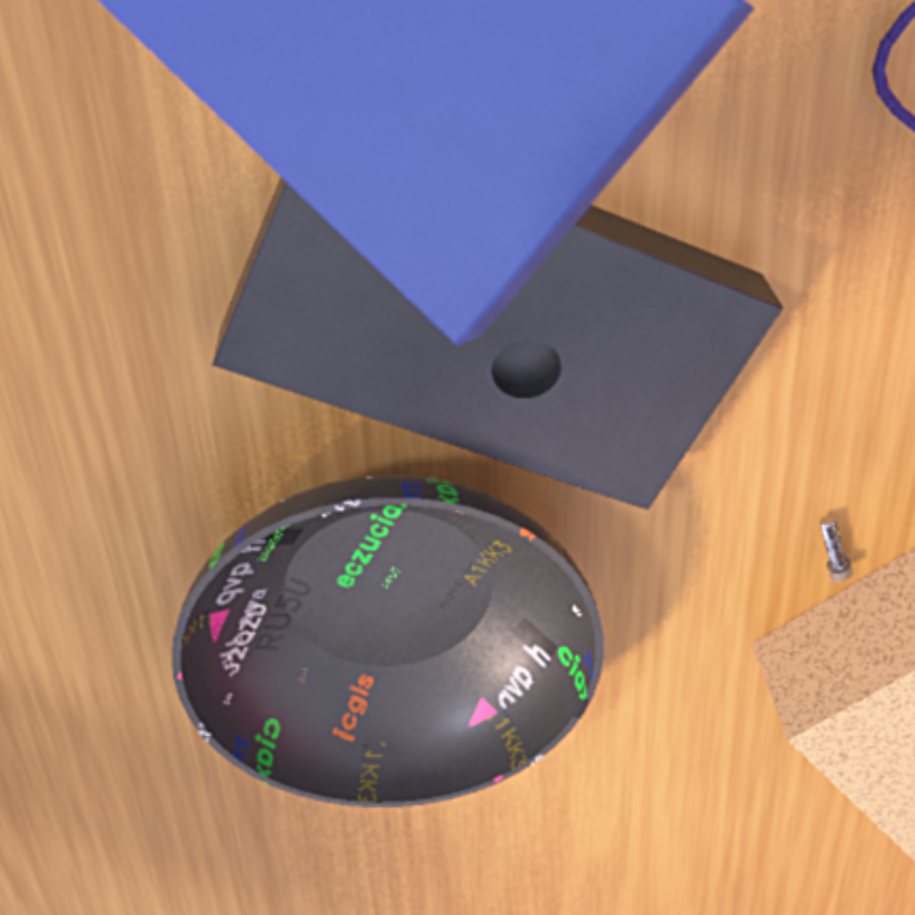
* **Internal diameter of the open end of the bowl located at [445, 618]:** 122 mm
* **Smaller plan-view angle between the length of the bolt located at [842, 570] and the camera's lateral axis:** 70°
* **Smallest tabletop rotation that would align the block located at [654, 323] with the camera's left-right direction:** 25°
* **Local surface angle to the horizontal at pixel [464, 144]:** 33°
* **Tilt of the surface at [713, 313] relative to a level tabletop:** 0°
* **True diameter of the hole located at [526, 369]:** 19 mm
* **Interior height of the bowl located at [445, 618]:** 32 mm
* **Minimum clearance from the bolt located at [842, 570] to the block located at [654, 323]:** 63 mm
